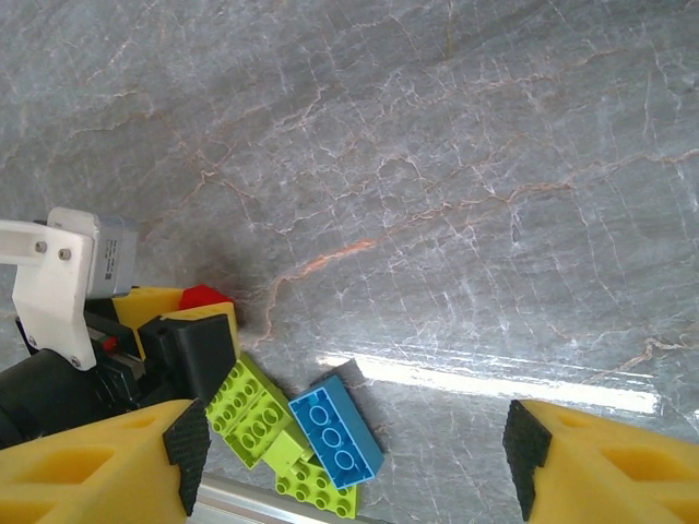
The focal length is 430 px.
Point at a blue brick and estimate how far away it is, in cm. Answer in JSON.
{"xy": [351, 455], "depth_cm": 26.4}
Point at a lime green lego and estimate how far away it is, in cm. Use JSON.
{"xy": [248, 412], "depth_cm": 31.0}
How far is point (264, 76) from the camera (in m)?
0.272
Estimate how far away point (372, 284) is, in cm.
26.5
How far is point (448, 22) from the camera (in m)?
0.223
